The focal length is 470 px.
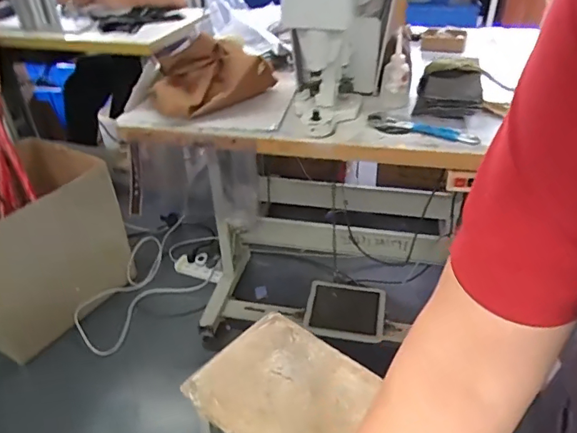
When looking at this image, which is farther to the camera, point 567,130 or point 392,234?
point 392,234

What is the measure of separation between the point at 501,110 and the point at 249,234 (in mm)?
862

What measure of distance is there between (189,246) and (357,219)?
0.697 metres

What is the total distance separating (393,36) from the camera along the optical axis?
1154 millimetres

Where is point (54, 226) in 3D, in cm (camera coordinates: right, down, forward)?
(-69.7, 2.9, 140.4)

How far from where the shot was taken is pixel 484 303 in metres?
0.266

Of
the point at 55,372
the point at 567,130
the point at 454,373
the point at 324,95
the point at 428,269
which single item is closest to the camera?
the point at 567,130

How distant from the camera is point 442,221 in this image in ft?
5.864

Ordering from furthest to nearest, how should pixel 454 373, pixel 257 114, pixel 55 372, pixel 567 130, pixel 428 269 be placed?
pixel 428 269
pixel 55 372
pixel 257 114
pixel 454 373
pixel 567 130

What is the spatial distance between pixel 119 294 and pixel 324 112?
3.311 feet

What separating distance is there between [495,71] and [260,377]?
119.9 cm

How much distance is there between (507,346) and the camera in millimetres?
269

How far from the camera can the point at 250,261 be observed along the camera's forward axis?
5.700 feet

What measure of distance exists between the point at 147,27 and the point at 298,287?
1.012m

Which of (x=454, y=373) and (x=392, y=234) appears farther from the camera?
(x=392, y=234)

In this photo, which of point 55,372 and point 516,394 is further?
point 55,372

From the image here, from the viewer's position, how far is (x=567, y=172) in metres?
0.221

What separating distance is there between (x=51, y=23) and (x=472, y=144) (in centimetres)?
131.2

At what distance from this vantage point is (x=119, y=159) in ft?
5.898

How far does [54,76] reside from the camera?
7.023 feet

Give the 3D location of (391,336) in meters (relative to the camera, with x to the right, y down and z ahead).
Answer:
(0.312, 0.363, 1.430)

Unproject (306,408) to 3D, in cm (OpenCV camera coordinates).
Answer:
(3.1, 32.4, 79.8)

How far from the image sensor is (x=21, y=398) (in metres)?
1.335
